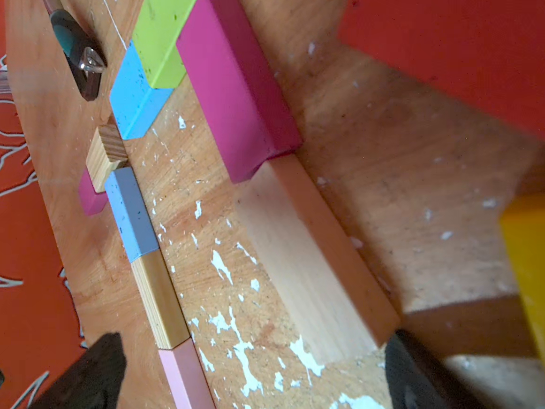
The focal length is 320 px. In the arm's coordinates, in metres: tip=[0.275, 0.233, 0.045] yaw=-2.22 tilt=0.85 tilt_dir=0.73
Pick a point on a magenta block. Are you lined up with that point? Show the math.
Magenta block: pixel (234, 83)
Spot straight below the gripper: (300, 317)
Error right in the picture ≈ -0.032 m
Error up in the picture ≈ 0.070 m
Picture right, in the arm's axes = (cos(yaw), sin(yaw)) = (cos(-2.22), sin(-2.22)) = (-0.605, -0.797)
Picture up, in the arm's axes = (-sin(yaw), cos(yaw)) = (0.797, -0.605)
Move = error right × picture right + error up × picture up = -0.032 × (-0.605, -0.797) + 0.070 × (0.797, -0.605) = (0.075, -0.017) m
New position = tip + move = (0.275, 0.233) + (0.075, -0.017) = (0.350, 0.216) m
Length of the move = √(0.075² + (-0.017)²) = 0.077 m
Lined up (within 0.02 m)? 0.077 ≥ 0.02, so no
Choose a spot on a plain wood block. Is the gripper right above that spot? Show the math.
Plain wood block: pixel (303, 265)
Spot straight below the gripper: (300, 317)
Error right in the picture ≈ 0.000 m
Error up in the picture ≈ 0.019 m
Picture right, in the arm's axes = (cos(yaw), sin(yaw)) = (cos(-2.22), sin(-2.22)) = (-0.605, -0.797)
Picture up, in the arm's axes = (-sin(yaw), cos(yaw)) = (0.797, -0.605)
Move = error right × picture right + error up × picture up = 0.000 × (-0.605, -0.797) + 0.019 × (0.797, -0.605) = (0.015, -0.011) m
New position = tip + move = (0.275, 0.233) + (0.015, -0.011) = (0.290, 0.222) m
Length of the move = √(0.015² + (-0.011)²) = 0.019 m
Lined up (within 0.02 m)? 0.019 < 0.02, so yes
